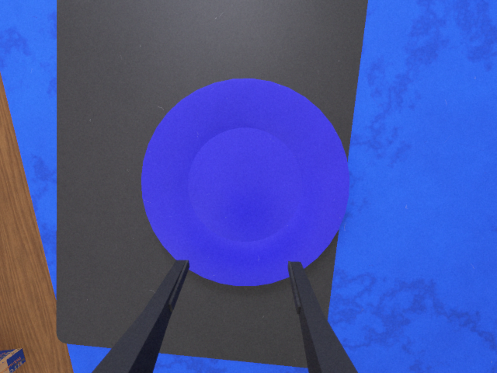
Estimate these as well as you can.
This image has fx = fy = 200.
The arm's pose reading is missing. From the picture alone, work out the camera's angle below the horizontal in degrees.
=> about 85°
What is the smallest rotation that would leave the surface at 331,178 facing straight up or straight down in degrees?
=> about 8°
